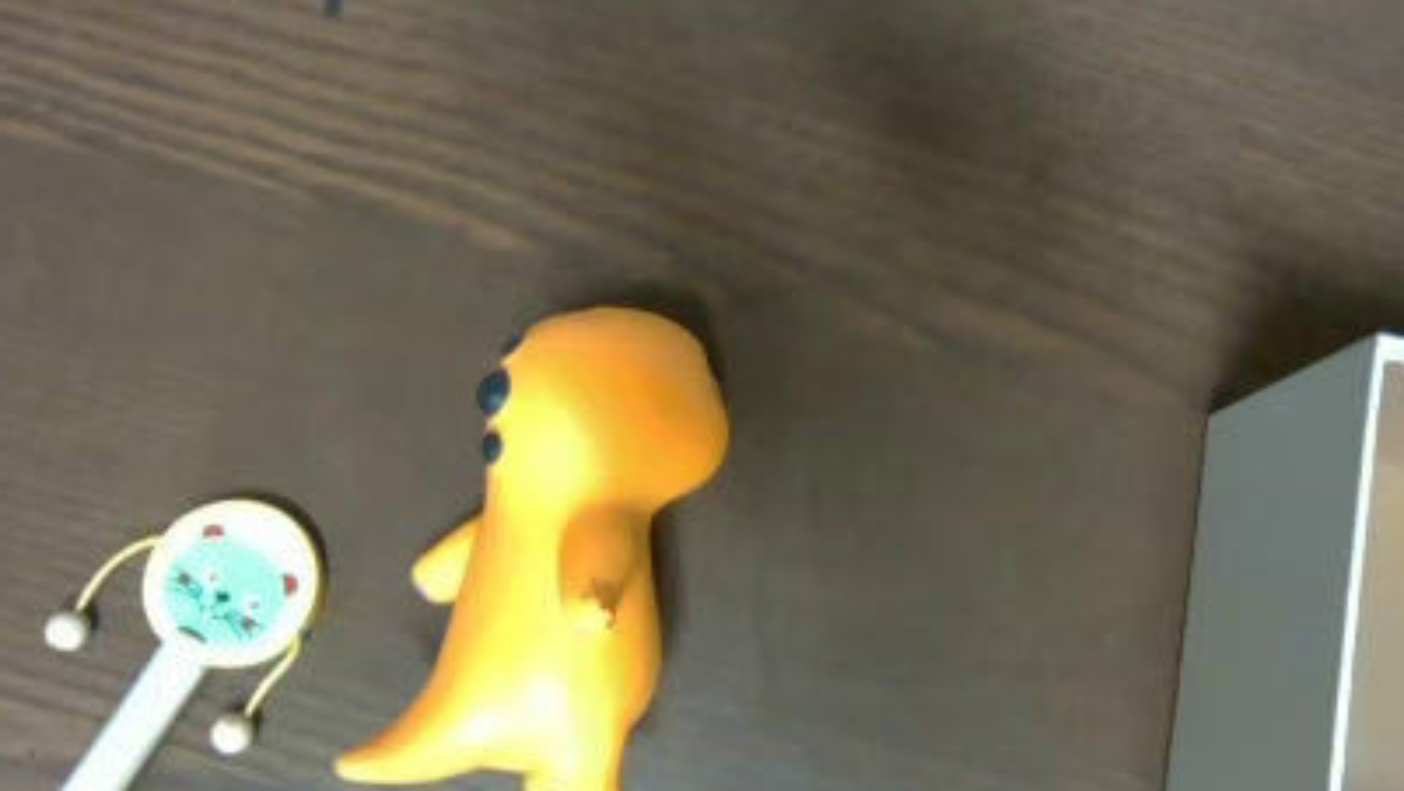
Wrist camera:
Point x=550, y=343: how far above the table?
2.3 inches
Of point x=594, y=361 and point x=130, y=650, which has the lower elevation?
point x=130, y=650
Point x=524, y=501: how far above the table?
2.3 inches
